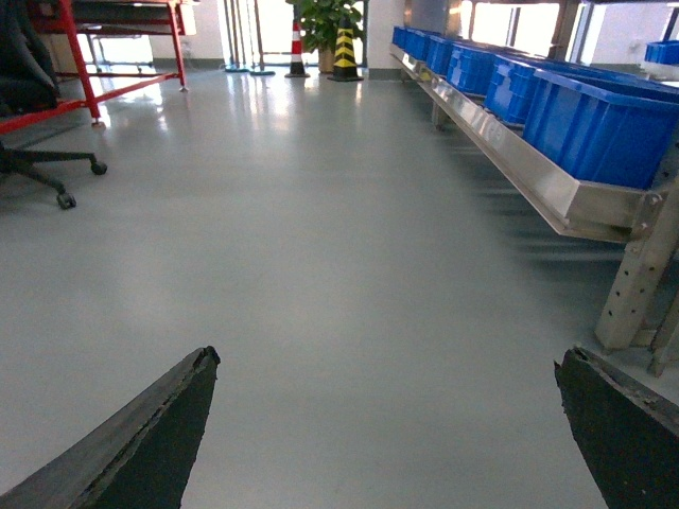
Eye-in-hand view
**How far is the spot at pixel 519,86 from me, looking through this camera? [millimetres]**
1190 mm

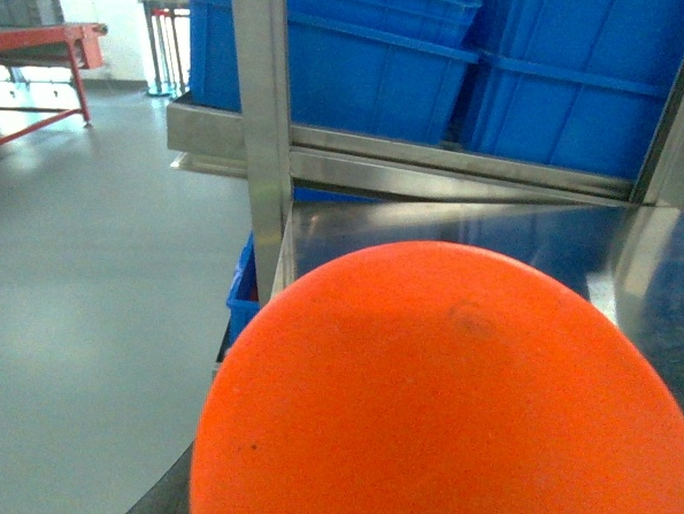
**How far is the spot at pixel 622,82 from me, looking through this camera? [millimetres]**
714 mm

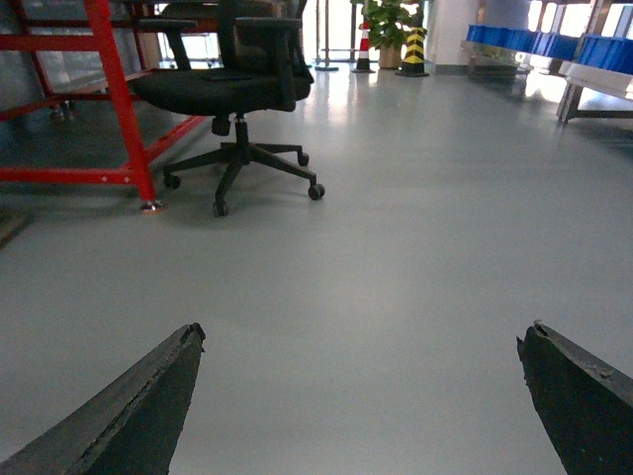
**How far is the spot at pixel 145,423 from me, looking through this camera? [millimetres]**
78 mm

